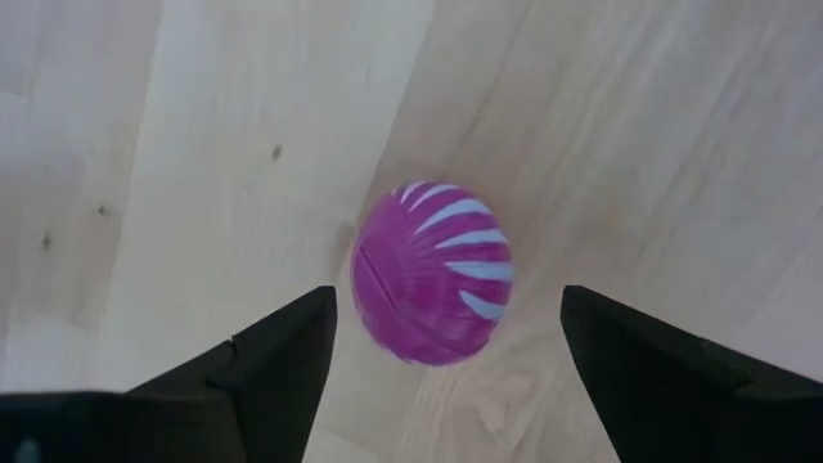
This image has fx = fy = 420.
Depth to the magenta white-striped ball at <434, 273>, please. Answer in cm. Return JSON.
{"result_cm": 11.2}
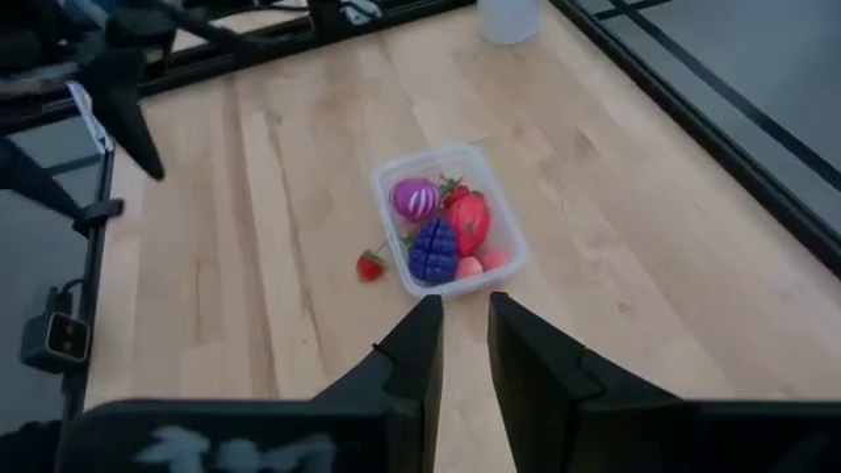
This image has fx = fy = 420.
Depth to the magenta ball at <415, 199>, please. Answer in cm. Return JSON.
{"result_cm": 44.4}
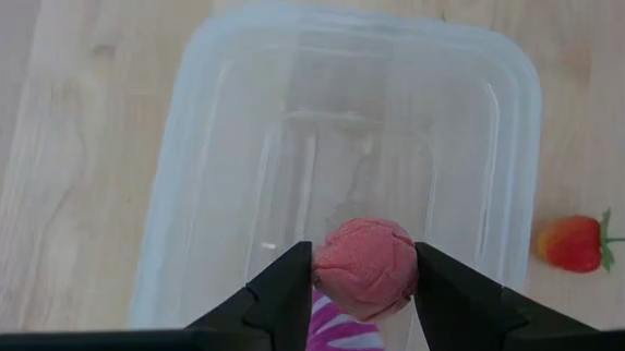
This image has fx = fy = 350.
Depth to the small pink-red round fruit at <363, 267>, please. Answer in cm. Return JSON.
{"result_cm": 8.9}
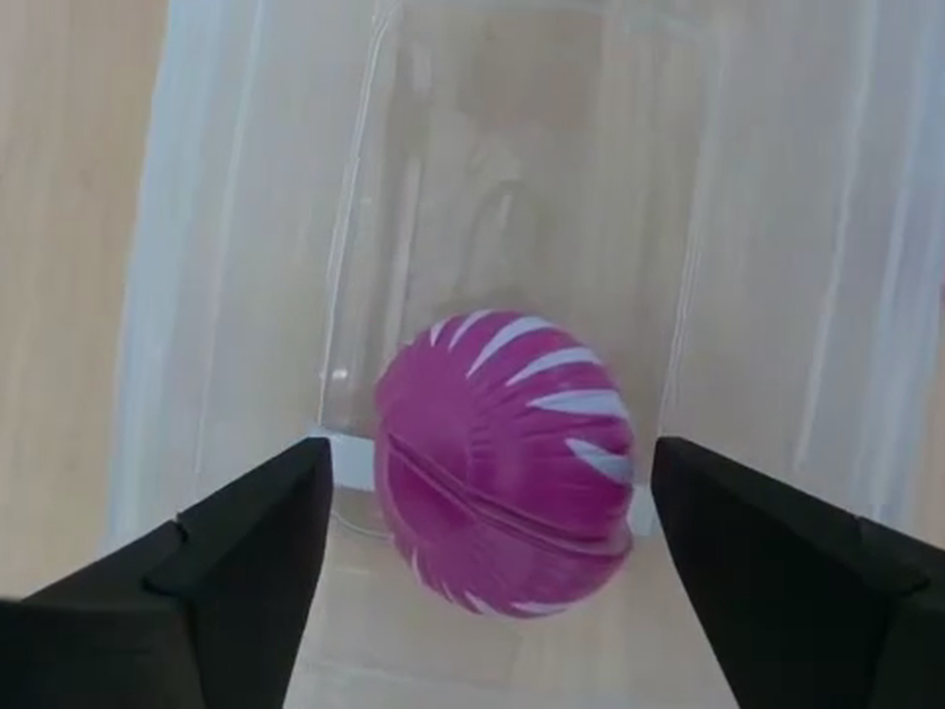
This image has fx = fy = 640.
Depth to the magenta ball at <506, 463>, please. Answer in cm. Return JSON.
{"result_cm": 10.4}
